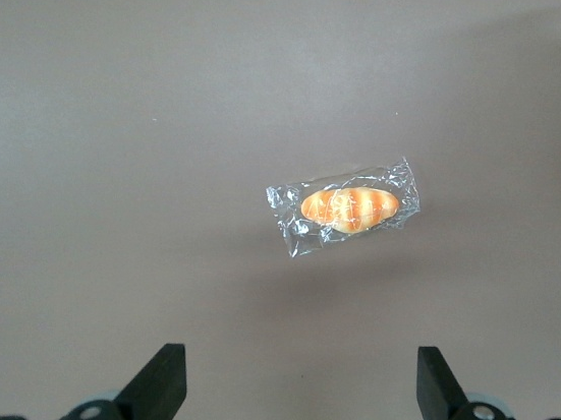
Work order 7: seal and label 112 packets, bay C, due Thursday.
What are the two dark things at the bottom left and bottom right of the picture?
Black gripper fingers
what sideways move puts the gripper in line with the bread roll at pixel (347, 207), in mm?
Right 41 mm
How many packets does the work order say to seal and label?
112 packets
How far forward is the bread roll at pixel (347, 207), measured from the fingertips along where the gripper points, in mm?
370 mm
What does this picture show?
A small golden-brown bread roll in clear, crinkled plastic wrapping lies on a plain grey surface, with two black gripper fingers at the bottom edge.
